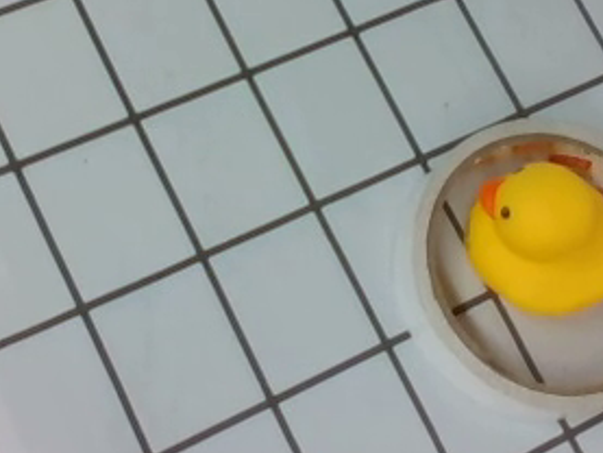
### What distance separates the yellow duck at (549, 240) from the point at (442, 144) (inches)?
2.3 inches

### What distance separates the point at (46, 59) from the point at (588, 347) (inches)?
7.6 inches

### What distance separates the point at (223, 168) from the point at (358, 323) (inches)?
2.5 inches

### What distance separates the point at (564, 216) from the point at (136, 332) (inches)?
5.1 inches

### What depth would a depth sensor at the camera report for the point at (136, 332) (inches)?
15.4 inches

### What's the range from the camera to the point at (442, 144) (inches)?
17.0 inches

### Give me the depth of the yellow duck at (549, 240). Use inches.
15.4 inches

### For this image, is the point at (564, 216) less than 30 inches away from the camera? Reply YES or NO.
YES

